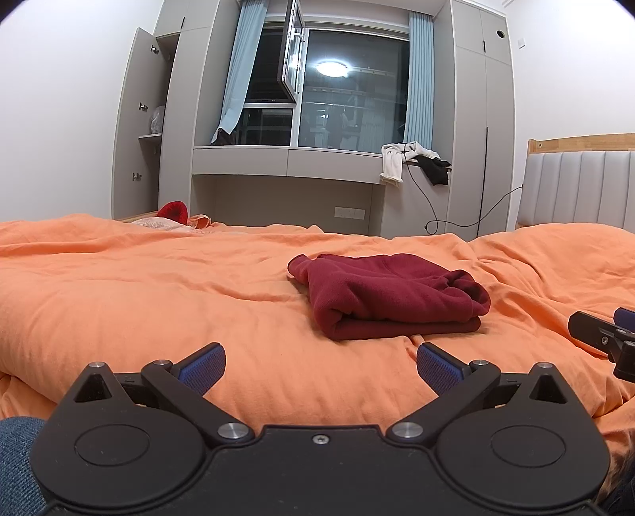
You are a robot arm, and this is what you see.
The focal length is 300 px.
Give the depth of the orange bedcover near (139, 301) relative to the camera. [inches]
~10.8 in.

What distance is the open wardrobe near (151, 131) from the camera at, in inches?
~76.0 in.

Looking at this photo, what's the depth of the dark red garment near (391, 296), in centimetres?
~29.4 cm.

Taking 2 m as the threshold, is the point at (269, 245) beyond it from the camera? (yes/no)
No.

